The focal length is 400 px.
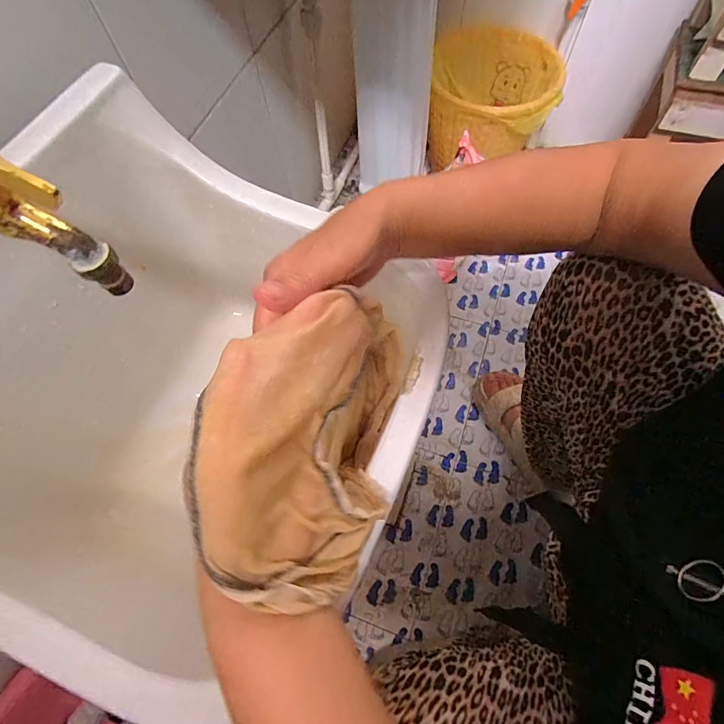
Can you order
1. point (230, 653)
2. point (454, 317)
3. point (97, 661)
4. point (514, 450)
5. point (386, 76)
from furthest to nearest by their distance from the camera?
point (454, 317) → point (514, 450) → point (386, 76) → point (97, 661) → point (230, 653)

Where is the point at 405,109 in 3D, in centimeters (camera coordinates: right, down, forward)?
(7.6, -43.8, 69.5)

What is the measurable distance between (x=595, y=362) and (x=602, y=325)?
3.5 centimetres

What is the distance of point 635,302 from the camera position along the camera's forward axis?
348 millimetres

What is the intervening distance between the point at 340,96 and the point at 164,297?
2.212 ft

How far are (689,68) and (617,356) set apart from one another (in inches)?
25.06

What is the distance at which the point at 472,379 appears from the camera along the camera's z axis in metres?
0.814

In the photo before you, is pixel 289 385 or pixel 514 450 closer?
pixel 289 385

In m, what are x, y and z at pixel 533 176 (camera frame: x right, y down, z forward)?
(0.127, -0.138, 0.297)

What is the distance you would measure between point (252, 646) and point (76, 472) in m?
0.330

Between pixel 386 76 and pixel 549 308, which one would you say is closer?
pixel 549 308

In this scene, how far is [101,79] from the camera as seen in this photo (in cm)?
35.7

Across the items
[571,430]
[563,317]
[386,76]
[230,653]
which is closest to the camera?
[230,653]

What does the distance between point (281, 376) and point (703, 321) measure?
1.210 ft

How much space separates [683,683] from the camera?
196 mm

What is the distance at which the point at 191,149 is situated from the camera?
409 millimetres

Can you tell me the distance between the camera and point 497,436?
75.9 centimetres

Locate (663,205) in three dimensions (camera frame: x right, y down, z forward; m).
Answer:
(0.209, -0.108, 0.278)

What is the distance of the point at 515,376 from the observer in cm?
78.0

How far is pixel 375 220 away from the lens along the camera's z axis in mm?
264

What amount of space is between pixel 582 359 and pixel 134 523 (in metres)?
0.498

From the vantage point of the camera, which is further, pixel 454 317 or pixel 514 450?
pixel 454 317

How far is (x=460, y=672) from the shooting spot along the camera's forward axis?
307 millimetres
